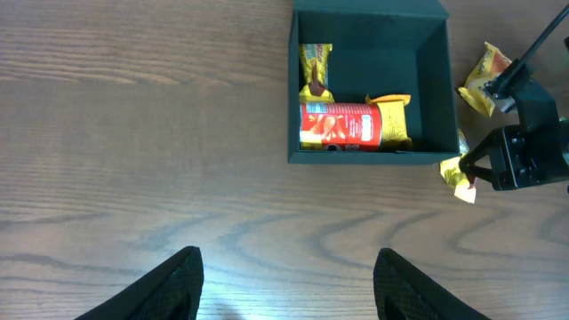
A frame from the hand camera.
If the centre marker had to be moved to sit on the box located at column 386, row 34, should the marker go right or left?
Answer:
right
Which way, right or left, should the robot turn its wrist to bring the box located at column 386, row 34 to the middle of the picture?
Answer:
right
